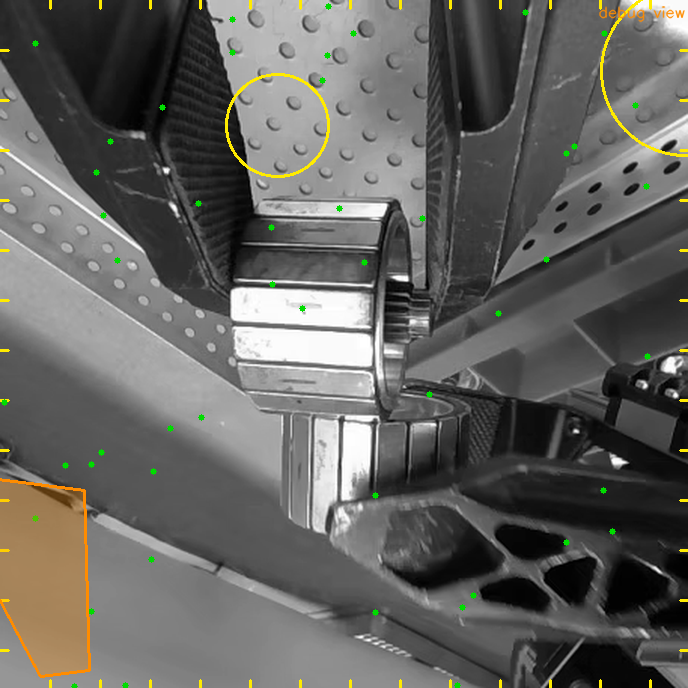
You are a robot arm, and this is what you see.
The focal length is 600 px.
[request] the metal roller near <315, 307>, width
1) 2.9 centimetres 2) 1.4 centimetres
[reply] 1)
